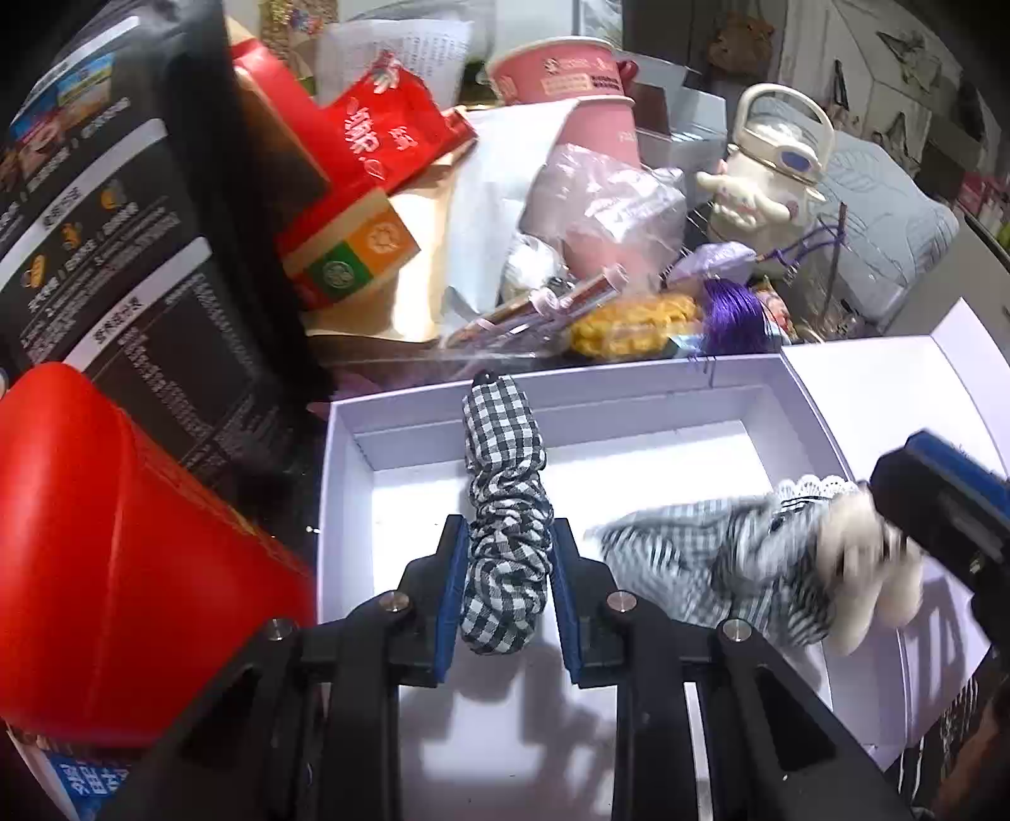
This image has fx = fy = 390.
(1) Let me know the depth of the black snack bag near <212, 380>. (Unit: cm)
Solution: 11.7 cm
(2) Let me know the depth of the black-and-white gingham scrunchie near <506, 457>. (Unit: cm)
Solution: 12.1 cm
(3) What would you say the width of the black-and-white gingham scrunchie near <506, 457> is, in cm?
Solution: 2.2 cm
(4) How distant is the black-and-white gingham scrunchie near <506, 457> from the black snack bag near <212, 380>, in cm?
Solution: 11.5 cm
